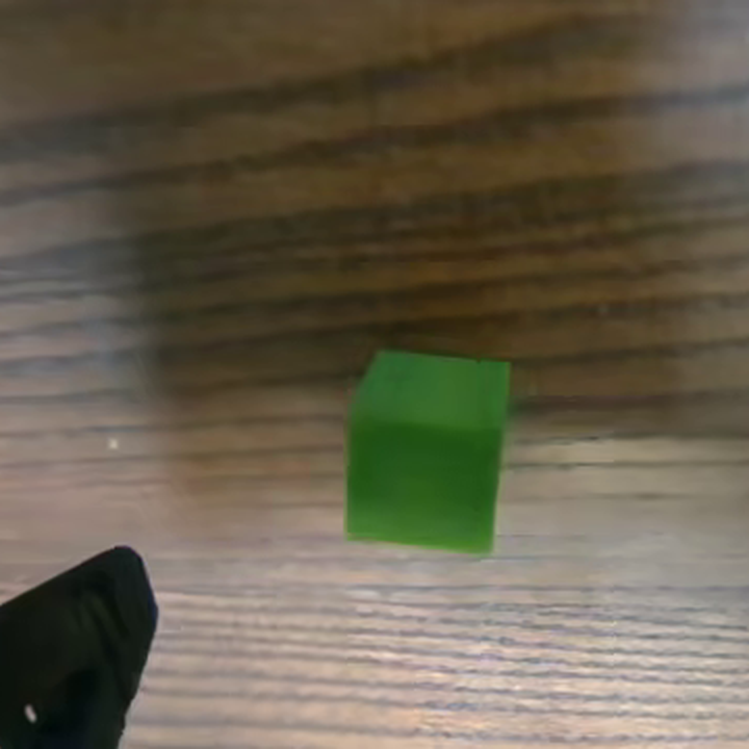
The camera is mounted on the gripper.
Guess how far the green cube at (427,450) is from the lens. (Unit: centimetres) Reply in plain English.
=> The scene depth at the green cube at (427,450) is 11.0 centimeters.
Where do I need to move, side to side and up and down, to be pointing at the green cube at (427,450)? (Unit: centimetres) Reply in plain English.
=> Getting the TCP in line with the green cube at (427,450) takes 0.9 centimeters to the left and 1.2 centimeters up.
